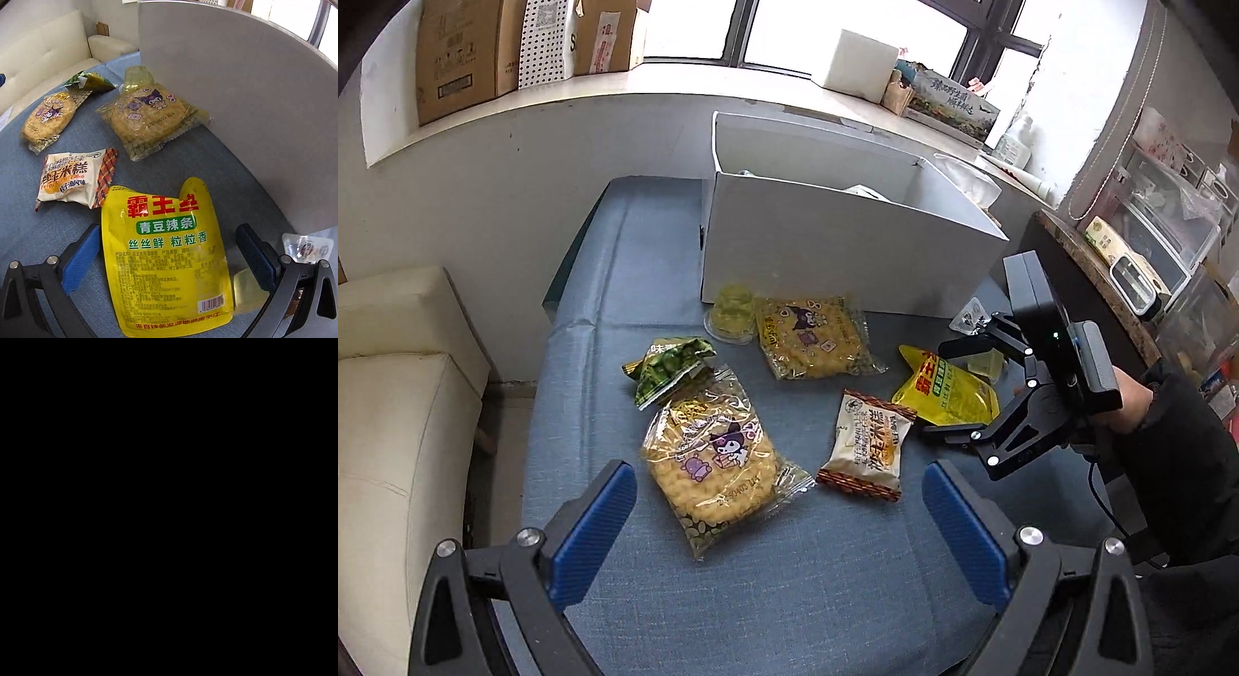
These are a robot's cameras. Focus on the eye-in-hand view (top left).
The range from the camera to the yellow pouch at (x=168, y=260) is 8.7 centimeters.
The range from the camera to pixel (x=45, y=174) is 11.0 centimeters.
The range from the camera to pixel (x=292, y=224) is 11.0 centimeters.
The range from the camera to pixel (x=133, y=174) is 13.3 centimeters.
